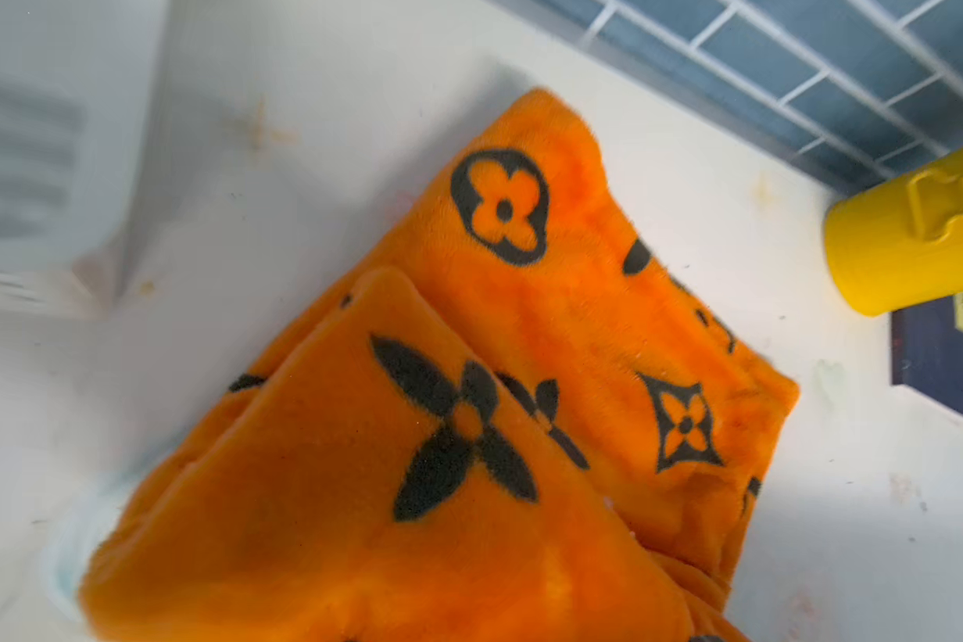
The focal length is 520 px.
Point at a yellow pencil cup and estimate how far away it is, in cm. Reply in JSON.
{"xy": [925, 238], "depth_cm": 34.4}
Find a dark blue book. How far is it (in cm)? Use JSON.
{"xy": [935, 329], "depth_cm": 44.6}
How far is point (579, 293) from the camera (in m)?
0.27
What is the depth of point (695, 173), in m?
0.35
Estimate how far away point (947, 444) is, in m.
0.45
